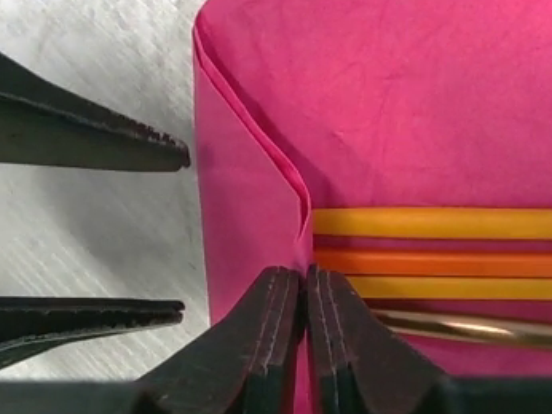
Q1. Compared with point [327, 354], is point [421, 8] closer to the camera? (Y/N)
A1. N

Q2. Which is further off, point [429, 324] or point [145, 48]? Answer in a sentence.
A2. Point [145, 48] is more distant.

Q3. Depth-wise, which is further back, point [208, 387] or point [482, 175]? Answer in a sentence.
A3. Point [482, 175] is the farther one.

